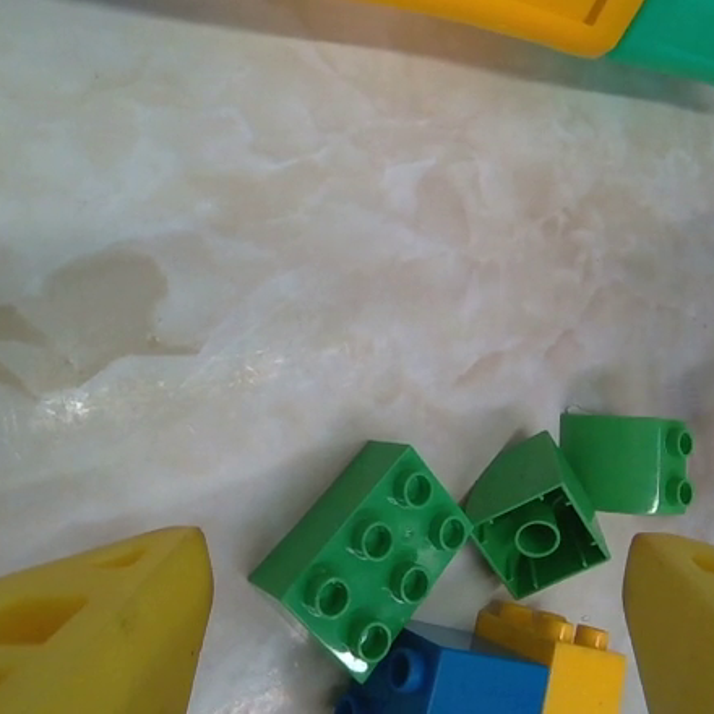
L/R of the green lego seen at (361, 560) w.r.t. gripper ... left
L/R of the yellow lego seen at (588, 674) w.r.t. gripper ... right
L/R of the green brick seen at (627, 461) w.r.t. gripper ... right
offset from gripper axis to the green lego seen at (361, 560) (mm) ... 13 left and 43 down
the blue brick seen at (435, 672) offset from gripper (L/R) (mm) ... 4 right
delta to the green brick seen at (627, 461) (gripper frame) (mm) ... 68 right, 57 down and 98 forward
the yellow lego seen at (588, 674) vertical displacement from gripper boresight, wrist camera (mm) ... 90 down
